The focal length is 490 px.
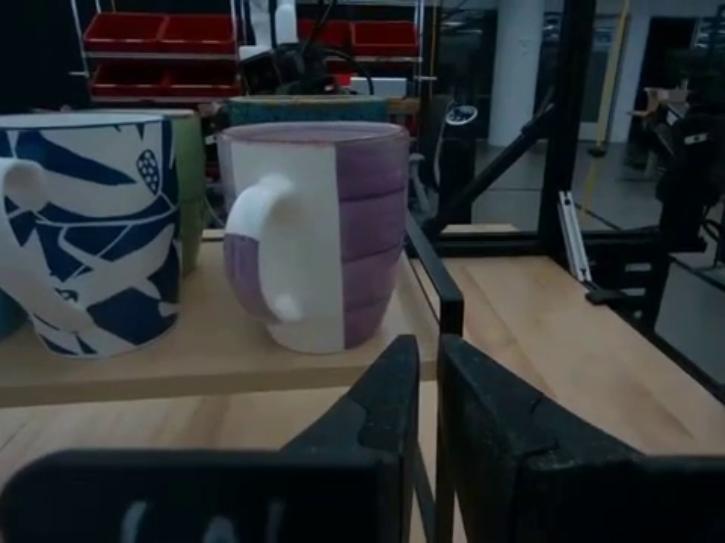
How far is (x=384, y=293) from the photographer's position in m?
0.24

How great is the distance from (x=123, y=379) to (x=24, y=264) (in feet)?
0.21

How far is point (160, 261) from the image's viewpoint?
0.24 meters

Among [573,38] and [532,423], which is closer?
[532,423]

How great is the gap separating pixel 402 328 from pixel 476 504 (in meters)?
0.18

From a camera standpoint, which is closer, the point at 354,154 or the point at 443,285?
the point at 354,154

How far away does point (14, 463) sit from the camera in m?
0.37

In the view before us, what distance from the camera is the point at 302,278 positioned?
210 millimetres

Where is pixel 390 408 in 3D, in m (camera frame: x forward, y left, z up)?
(0.071, -0.004, -0.020)

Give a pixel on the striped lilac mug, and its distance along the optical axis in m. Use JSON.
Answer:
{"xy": [319, 233], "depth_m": 0.201}

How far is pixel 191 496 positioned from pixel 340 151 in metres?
0.17

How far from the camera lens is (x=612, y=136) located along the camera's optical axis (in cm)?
450.1

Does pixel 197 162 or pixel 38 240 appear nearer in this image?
pixel 38 240

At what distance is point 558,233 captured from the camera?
2.571ft

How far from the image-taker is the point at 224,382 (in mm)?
227

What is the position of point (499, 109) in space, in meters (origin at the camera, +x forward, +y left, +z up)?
(4.545, -1.290, 1.528)

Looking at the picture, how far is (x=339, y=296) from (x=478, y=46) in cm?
478.7

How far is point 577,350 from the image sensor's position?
51.6cm
